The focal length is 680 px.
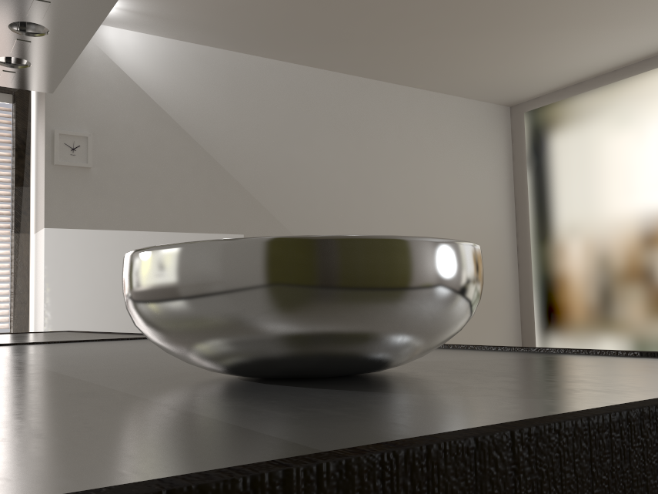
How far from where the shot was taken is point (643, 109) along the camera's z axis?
14.4ft

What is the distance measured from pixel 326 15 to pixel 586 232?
2385mm

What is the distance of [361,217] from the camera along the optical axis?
451 centimetres

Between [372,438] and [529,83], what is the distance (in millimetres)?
4913

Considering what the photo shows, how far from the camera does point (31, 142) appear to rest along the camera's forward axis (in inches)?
151

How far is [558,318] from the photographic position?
4.90m

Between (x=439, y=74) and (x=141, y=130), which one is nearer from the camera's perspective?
(x=141, y=130)

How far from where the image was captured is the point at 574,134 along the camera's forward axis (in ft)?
15.8

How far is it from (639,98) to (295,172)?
90.1 inches

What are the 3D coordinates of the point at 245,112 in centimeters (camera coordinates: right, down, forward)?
(-50, -80, 412)

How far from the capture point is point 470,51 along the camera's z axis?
4.19 metres

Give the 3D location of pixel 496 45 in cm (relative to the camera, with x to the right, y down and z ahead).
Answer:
(101, -121, 410)

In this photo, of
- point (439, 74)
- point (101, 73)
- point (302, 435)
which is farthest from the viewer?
point (439, 74)

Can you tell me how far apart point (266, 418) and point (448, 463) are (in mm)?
125

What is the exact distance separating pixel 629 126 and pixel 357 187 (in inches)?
72.3

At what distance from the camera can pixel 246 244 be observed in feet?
1.51

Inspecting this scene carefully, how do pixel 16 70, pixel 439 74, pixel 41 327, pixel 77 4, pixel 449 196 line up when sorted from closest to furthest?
pixel 77 4
pixel 16 70
pixel 41 327
pixel 439 74
pixel 449 196

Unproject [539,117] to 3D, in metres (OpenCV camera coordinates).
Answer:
(1.58, -0.97, 5.10)

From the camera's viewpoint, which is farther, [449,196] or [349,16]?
[449,196]

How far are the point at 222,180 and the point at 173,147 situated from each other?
0.34 meters

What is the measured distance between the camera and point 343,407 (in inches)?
15.1

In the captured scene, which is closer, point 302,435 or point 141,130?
point 302,435

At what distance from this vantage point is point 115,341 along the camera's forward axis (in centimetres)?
155
